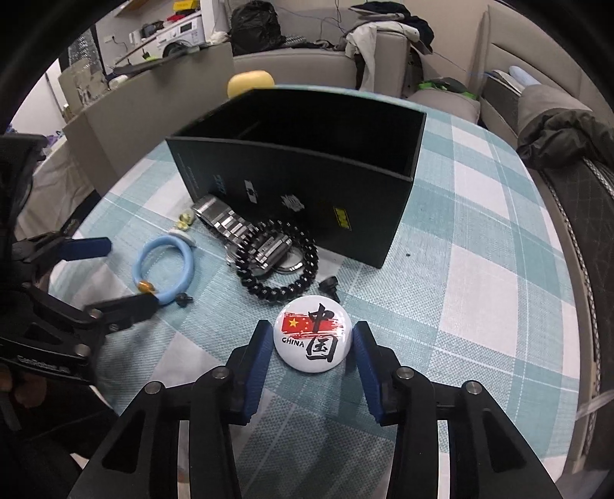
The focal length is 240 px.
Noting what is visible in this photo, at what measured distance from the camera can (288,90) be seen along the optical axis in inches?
7.04

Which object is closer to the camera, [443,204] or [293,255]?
[293,255]

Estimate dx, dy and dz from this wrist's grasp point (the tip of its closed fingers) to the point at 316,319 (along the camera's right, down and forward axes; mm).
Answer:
(0, -8, -6)

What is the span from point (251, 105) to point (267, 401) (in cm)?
25.6

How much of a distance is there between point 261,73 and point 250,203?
0.896 ft

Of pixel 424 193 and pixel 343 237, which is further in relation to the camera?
pixel 424 193

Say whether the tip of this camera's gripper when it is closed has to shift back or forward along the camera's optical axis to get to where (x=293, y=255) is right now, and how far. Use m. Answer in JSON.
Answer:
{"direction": "forward", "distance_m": 0.031}

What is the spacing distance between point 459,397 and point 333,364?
66mm

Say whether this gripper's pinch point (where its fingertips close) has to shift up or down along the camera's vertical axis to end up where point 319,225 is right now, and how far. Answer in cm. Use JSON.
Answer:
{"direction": "up", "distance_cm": 6.2}

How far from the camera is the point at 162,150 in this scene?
0.882ft

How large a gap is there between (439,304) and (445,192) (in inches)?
4.96

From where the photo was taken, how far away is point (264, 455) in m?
0.093

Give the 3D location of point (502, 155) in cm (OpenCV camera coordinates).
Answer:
(31.3, -18.3, 26.7)

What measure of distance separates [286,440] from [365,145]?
0.237m

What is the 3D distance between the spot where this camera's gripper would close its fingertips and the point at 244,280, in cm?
5.0

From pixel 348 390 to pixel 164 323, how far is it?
4.89 inches

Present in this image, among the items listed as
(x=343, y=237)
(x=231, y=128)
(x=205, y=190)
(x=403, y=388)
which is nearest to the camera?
(x=403, y=388)

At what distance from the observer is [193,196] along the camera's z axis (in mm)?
183

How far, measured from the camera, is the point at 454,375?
0.113 m

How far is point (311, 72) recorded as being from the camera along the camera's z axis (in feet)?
3.294

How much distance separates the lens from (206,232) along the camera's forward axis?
175mm

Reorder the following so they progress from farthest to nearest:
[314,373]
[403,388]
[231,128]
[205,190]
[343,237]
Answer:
[231,128], [205,190], [343,237], [314,373], [403,388]

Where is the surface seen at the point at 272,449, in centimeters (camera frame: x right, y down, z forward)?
(-2.2, 9.6, 9.5)

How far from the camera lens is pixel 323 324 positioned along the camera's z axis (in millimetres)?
121

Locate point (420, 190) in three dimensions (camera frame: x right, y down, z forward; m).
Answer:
(0.101, -0.071, 0.200)

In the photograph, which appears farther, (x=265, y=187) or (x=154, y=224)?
(x=154, y=224)

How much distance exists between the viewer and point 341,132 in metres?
0.198
